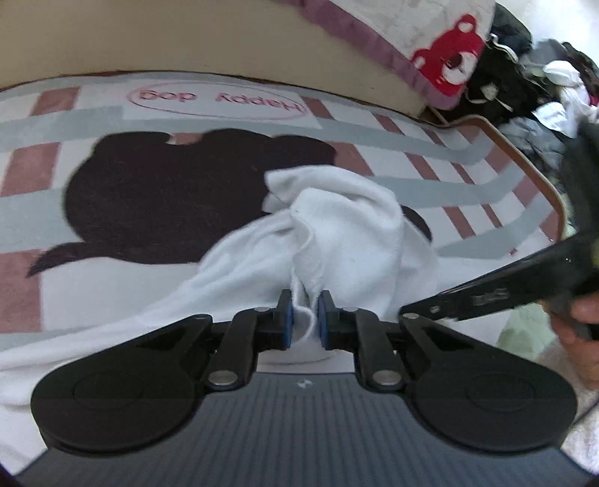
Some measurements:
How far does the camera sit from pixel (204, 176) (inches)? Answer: 10.1
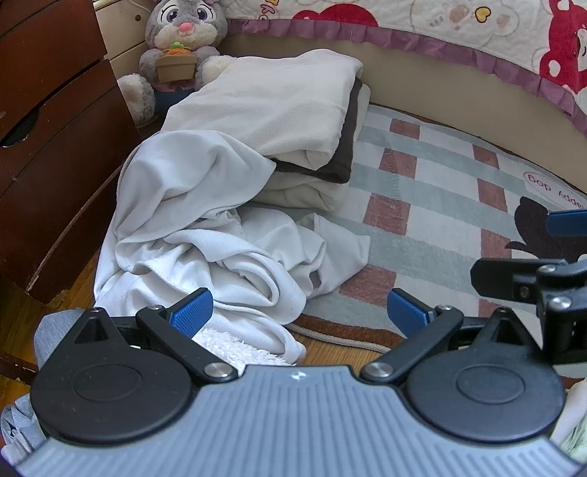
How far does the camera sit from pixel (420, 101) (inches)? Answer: 21.9
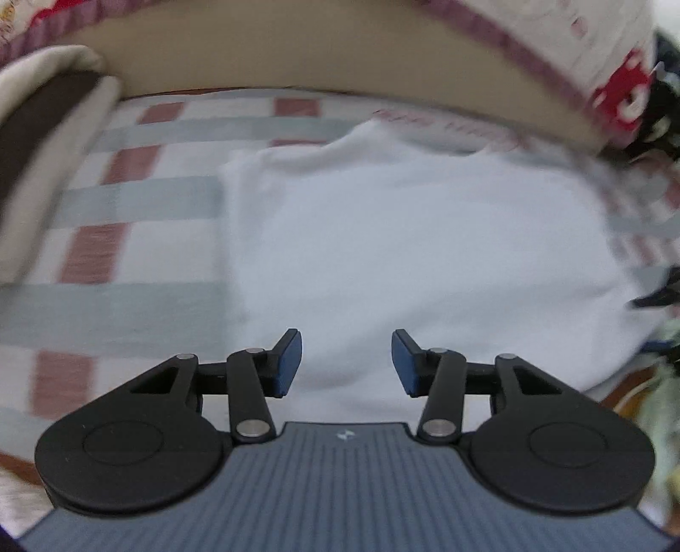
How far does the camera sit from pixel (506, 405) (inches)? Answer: 2.6
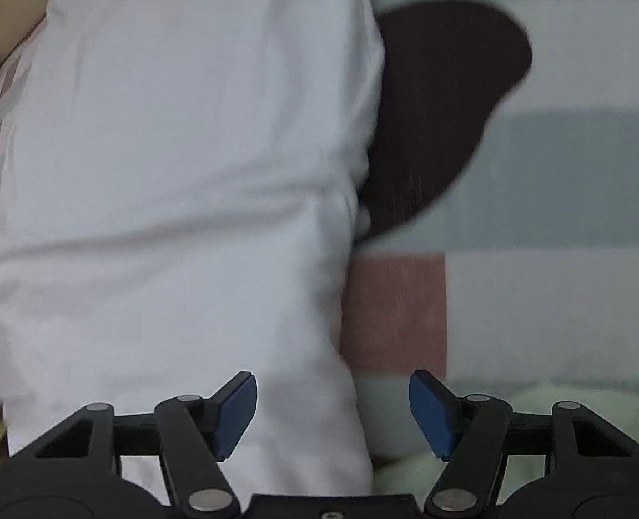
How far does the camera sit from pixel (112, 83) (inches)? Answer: 11.5
